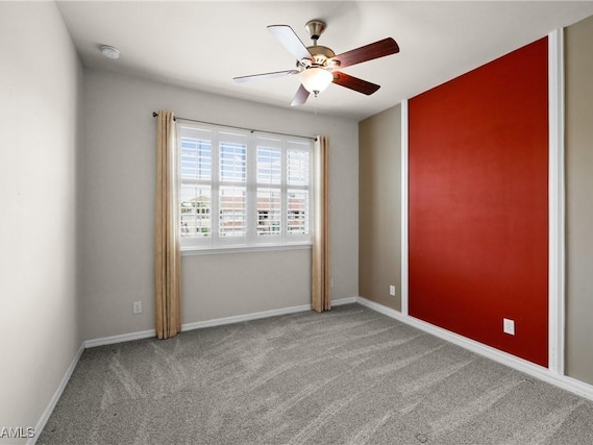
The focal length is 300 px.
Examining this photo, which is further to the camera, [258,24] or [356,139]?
[356,139]

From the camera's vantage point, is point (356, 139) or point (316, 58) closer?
point (316, 58)

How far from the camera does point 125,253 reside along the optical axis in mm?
3017

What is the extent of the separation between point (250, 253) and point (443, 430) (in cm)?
252

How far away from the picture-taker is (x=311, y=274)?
407cm

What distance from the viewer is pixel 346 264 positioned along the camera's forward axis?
4.36 m

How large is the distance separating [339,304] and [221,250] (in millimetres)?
1879

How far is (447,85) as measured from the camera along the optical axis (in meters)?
3.13

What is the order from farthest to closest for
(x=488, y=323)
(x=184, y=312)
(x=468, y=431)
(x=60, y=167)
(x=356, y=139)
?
(x=356, y=139) → (x=184, y=312) → (x=488, y=323) → (x=60, y=167) → (x=468, y=431)

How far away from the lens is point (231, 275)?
140 inches

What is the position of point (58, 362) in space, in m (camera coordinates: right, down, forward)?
(-1.66, 0.98, 2.10)

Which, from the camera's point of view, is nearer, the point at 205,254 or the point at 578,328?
the point at 578,328

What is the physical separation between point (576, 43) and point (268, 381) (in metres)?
3.37

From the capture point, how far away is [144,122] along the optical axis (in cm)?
309

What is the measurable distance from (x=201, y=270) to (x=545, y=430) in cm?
310

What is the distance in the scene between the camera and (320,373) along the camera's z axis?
7.98ft

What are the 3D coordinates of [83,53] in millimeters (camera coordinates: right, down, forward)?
(-1843, -1464, 2601)

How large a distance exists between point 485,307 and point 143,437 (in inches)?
114

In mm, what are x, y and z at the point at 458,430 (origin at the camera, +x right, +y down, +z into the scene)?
(957, 1235, 1780)

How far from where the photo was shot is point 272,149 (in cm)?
383

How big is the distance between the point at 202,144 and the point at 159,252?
1291 millimetres

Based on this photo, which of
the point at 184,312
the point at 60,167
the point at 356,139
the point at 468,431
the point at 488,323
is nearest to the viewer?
the point at 468,431

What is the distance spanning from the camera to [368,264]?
4267 mm
